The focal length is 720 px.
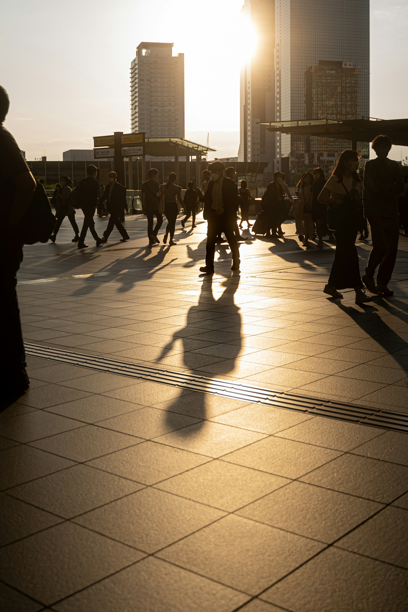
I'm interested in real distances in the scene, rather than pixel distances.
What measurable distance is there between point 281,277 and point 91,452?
24.8 ft

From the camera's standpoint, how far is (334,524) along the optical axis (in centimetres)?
278

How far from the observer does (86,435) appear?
3832 mm

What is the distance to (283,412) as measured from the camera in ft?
13.9

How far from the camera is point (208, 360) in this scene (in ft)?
18.2

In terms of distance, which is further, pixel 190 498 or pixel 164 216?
pixel 164 216

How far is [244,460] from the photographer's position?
3.46 metres

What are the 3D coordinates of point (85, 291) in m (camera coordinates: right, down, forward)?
(-1.57, -0.20, 9.61)

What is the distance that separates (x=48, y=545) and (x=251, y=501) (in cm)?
83

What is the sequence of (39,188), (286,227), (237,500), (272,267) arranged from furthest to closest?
(286,227), (272,267), (39,188), (237,500)

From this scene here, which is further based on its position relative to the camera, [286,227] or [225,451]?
[286,227]

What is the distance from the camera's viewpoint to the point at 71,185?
19517 millimetres

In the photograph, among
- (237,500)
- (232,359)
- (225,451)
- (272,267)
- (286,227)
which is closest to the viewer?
(237,500)

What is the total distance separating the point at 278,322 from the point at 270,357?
1.55m

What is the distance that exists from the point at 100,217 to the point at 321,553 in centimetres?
3079

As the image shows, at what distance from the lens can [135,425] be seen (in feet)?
13.1

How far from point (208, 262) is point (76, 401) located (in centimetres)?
709

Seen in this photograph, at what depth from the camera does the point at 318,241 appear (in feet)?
55.8

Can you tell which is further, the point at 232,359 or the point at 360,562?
the point at 232,359

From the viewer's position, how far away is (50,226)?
454cm

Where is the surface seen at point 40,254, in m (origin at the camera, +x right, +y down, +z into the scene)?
(-3.49, -1.11, 15.44)

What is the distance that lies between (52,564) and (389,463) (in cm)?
165

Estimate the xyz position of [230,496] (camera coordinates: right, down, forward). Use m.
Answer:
(0.11, 0.78, 3.04)
